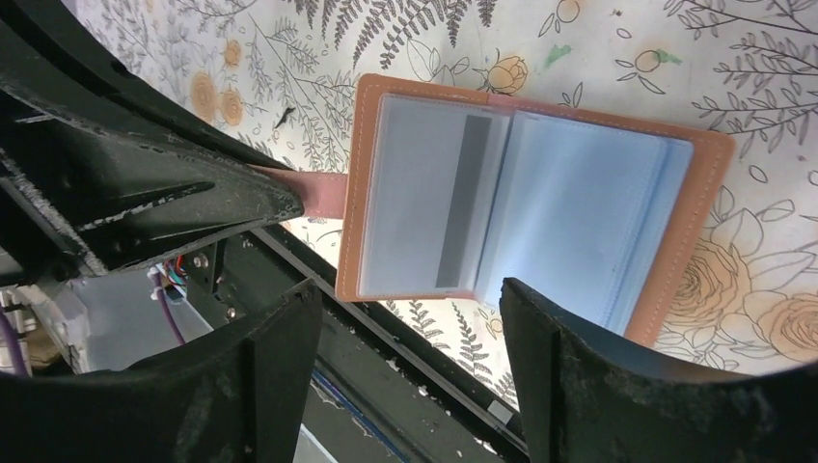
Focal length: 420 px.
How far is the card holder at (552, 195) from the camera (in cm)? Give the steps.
Physical span: about 13.7 cm
Opposite edges: (348, 185), (693, 241)
Span in pixels = sqrt((693 - 348)^2 + (241 - 185)^2) = 350 px
Distance from the camera = focal length * physical span / span in pixels = 420 * 13.7 / 350 = 16.4 cm
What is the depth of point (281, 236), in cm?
32.1
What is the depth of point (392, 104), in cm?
16.4
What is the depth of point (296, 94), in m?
0.276
